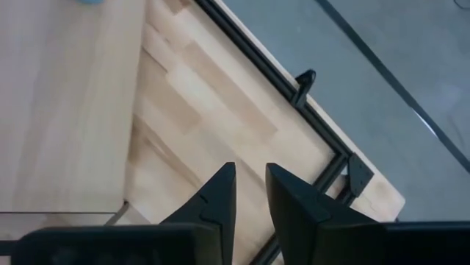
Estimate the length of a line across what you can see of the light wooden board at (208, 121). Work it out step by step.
Physical span ≈ 31.2 cm
Endpoints: (127, 198), (260, 72)
Span in pixels = √((260 − 127)² + (198 − 72)²) = 183 px
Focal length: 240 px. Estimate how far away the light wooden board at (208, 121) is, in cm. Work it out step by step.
Depth = focal length × physical span ÷ span in pixels = 240 × 31.2 ÷ 183 = 40.9 cm
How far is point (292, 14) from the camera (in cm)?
148.9
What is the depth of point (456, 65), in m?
1.820
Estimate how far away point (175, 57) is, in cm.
41.2
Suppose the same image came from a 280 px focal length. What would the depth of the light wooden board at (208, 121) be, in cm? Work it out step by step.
Depth = focal length × physical span ÷ span in pixels = 280 × 31.2 ÷ 183 = 47.7 cm
